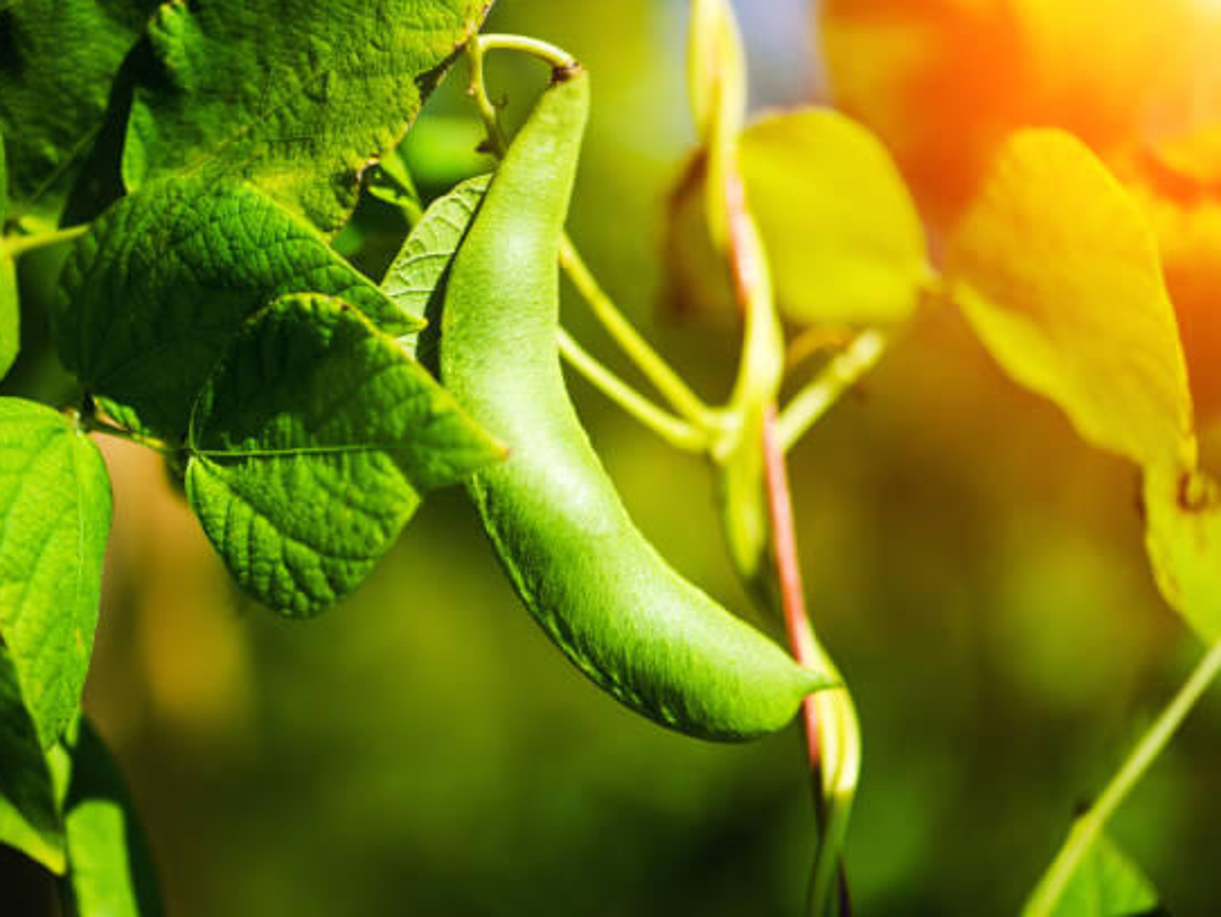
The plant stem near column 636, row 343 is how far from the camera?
34.8 cm.

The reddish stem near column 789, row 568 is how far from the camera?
31.0 cm.

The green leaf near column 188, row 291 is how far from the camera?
25.6 cm.

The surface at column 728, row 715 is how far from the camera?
25.3 cm.

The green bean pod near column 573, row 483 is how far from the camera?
25.9 cm.

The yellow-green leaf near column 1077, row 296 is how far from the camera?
30.3 cm.

